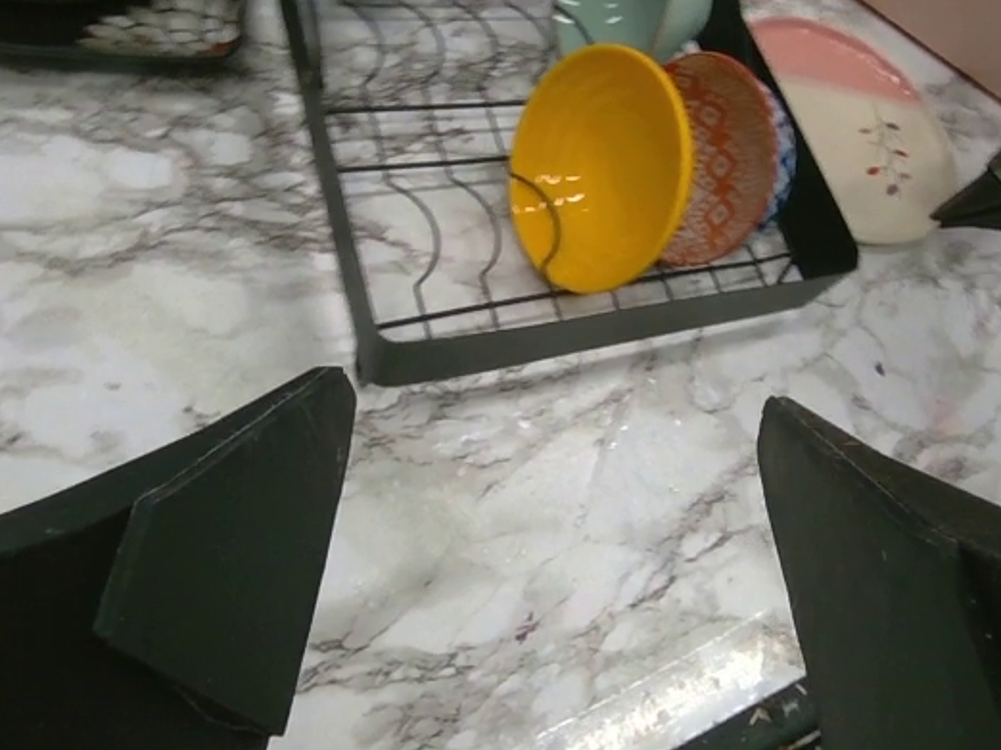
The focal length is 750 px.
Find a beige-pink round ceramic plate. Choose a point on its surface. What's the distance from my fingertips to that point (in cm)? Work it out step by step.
Where the fingertips would meet: at (546, 416), depth ≈ 14.9 cm
Beige-pink round ceramic plate: at (883, 150), depth ≈ 59.8 cm
Forward = object depth - fingertip depth = 59.8 - 14.9 = 44.9 cm
Right of the fingertips ≈ 25.0 cm
Down from the fingertips ≈ -15.6 cm
Straight-line distance = sqrt(forward^2 + right^2 + down^2) = sqrt(44.9^2 + 25.0^2 + (-15.6)^2) = 53.7 cm
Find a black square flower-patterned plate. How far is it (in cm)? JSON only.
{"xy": [183, 16], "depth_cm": 40.8}
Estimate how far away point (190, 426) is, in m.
0.337
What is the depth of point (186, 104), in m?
0.401
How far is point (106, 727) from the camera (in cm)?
7.5
